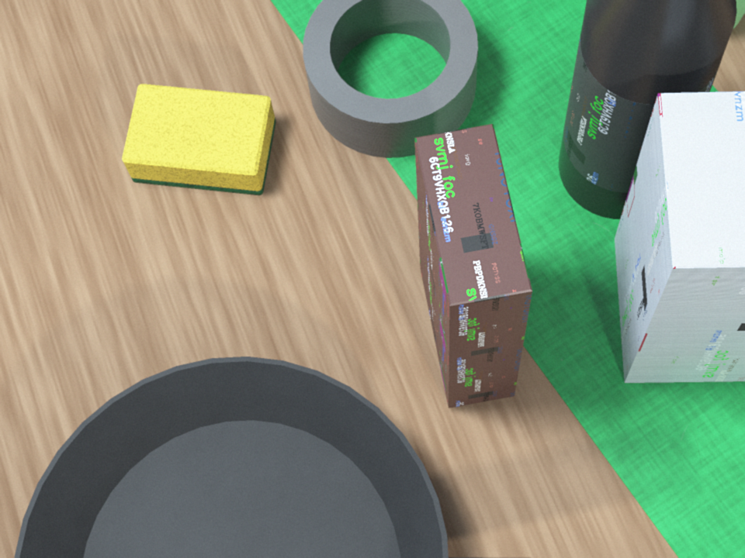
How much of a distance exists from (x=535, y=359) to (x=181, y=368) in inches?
8.34

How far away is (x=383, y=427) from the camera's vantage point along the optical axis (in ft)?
2.546

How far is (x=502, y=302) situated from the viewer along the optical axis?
26.06 inches

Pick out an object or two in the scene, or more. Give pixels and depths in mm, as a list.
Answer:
- box (471, 263): 660 mm

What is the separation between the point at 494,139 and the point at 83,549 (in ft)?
1.121

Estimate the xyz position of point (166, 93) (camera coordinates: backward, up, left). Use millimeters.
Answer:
(-872, 118, 131)

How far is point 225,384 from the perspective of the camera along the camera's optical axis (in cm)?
80.2

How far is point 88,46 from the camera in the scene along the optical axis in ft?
3.036

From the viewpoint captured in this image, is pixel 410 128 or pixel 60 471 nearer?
pixel 60 471

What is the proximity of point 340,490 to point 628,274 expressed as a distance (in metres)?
0.210

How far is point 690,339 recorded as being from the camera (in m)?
0.743

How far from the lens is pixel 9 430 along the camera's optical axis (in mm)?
830

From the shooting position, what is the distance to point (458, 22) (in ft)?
2.825

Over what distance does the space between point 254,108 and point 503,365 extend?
0.239 meters

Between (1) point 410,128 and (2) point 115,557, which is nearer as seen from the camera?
(2) point 115,557

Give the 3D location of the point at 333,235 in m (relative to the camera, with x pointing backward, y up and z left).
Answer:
(-0.866, 0.027, 0.025)

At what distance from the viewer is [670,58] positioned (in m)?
0.681
